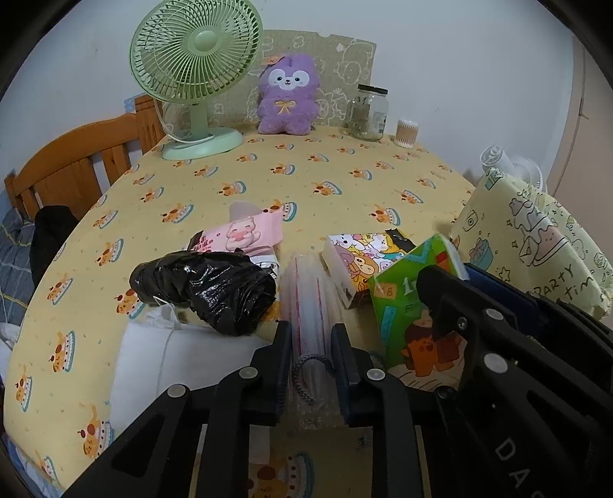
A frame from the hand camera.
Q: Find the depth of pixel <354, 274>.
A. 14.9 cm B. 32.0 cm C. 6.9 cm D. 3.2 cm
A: A.
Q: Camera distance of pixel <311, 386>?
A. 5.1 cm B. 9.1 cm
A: B.
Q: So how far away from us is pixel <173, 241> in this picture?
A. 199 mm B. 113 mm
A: A.
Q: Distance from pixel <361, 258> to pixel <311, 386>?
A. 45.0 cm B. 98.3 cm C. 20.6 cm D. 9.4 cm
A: D.
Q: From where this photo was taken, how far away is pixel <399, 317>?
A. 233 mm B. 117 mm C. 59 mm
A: B.
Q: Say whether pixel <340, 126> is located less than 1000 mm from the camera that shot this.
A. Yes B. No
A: A.
